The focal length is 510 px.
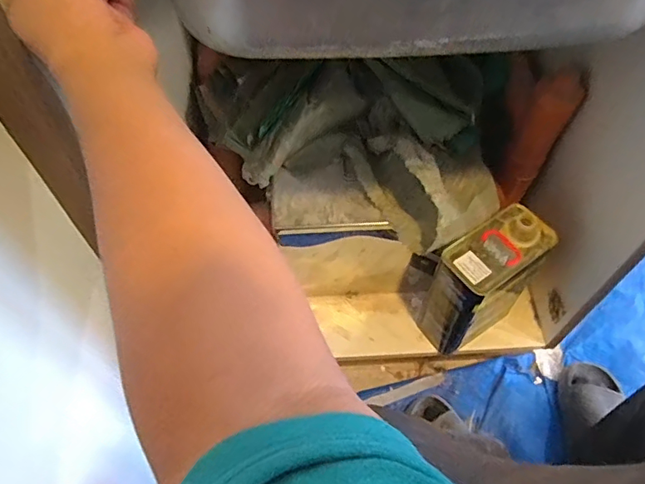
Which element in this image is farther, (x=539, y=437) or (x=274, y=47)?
(x=539, y=437)

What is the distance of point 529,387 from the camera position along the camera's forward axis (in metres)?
0.99

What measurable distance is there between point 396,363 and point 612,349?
435mm

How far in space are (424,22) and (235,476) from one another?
35.7cm

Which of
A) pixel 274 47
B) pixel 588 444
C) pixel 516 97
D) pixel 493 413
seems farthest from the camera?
pixel 493 413

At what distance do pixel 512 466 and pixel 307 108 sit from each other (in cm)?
56.8

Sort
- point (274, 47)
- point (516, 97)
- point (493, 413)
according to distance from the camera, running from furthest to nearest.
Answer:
point (493, 413) > point (516, 97) > point (274, 47)

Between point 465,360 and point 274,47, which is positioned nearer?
point 274,47

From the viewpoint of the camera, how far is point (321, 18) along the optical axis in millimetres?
395

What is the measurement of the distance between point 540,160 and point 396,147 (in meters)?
0.27

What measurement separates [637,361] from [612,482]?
70.0 centimetres

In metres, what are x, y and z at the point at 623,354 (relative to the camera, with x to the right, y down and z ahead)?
(0.601, 0.225, 1.022)

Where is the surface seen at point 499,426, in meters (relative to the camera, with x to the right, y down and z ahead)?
(0.327, 0.341, 0.948)

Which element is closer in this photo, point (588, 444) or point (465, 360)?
point (588, 444)

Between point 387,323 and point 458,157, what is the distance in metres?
0.33

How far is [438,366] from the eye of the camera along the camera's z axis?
101.4 centimetres

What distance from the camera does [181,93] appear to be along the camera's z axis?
891 millimetres

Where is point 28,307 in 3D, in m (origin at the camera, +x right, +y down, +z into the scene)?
(-0.259, 0.057, 0.451)

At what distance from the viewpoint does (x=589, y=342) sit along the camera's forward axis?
40.50 inches

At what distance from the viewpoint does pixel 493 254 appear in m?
0.75

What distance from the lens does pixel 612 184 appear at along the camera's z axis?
2.485 feet

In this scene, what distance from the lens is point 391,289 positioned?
1.00 meters

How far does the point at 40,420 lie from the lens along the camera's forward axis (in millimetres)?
473
